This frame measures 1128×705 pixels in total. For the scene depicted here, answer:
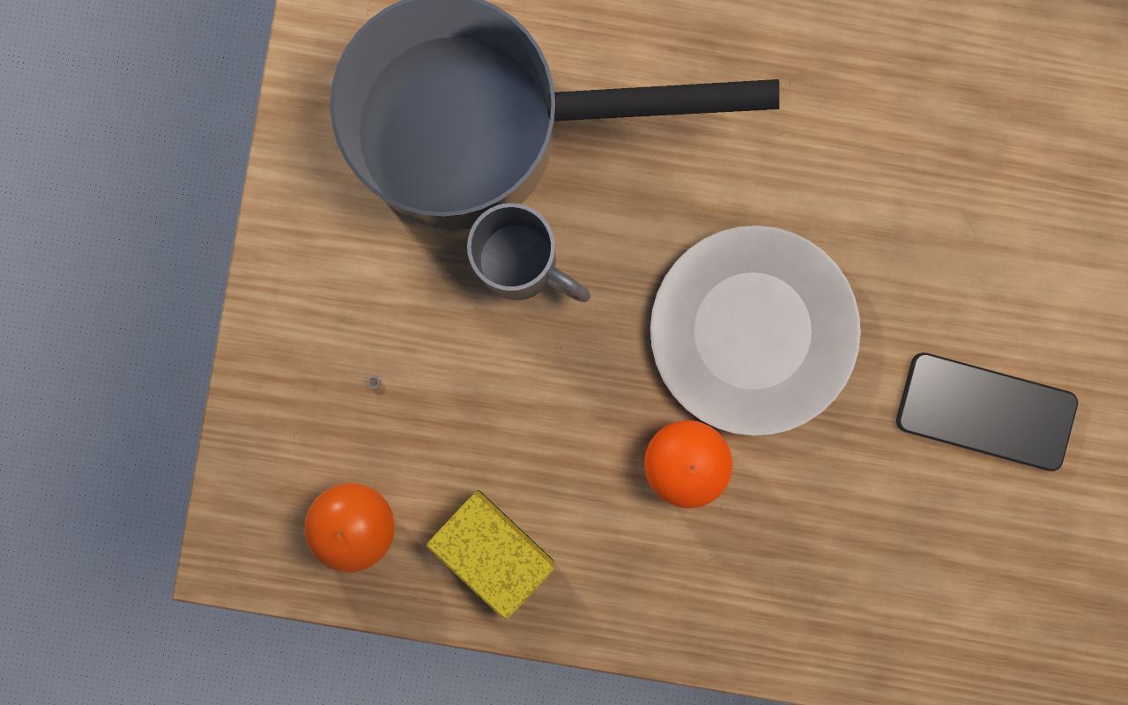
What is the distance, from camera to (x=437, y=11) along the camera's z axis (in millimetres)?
867

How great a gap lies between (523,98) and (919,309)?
37.5cm

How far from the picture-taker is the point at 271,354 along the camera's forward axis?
92.6cm

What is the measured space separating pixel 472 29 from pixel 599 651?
523 millimetres

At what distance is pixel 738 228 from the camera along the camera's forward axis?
913 mm

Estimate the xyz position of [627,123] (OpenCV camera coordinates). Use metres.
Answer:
(0.053, -0.192, 0.931)

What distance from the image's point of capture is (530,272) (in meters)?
0.924

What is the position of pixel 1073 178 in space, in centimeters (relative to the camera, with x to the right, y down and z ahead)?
(42.8, -14.6, 93.0)

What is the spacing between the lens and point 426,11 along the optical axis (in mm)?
866

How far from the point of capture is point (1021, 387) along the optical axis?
0.917 metres

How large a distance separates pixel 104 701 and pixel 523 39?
1.471m

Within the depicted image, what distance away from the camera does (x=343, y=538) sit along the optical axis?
0.857 metres

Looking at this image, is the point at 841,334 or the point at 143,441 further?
the point at 143,441

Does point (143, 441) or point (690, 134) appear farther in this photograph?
point (143, 441)

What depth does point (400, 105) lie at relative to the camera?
0.927 meters

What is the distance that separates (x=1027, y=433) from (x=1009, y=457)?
2.6 centimetres

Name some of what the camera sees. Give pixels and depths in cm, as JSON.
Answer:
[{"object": "mug", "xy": [518, 254], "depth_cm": 92.4}, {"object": "phone", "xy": [987, 411], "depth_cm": 91.6}]

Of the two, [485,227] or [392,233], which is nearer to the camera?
[485,227]
